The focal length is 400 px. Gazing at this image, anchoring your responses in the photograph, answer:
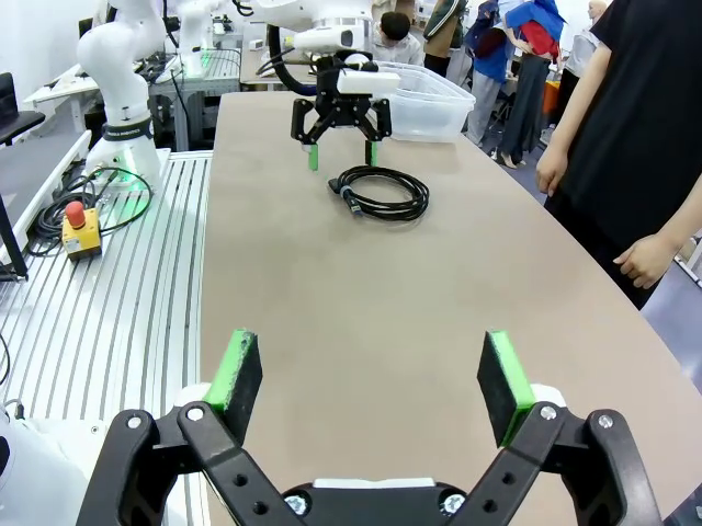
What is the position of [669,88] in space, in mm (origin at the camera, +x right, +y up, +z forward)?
(635, 373, 540)

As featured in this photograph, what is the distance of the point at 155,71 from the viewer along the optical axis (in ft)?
5.12

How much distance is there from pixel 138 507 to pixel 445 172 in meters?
0.75

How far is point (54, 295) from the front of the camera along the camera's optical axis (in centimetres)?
56.3

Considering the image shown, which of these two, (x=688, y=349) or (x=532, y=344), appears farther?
(x=688, y=349)

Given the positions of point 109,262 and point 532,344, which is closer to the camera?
point 532,344

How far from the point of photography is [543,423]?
8.8 centimetres

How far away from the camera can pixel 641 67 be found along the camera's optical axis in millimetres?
584

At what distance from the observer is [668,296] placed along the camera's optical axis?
2080 mm

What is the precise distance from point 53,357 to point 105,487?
1.893 feet

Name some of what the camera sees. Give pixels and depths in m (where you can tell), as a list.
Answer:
- cable [383,190]
- bin [430,101]: 0.764 m

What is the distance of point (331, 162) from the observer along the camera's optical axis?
710 mm

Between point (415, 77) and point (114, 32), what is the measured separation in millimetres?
789

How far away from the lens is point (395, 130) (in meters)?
0.82

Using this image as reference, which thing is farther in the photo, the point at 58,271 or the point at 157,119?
the point at 157,119

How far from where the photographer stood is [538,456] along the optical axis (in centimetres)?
7.8

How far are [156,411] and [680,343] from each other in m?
2.55

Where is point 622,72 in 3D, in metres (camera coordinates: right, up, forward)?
(0.582, 0.435, 0.630)
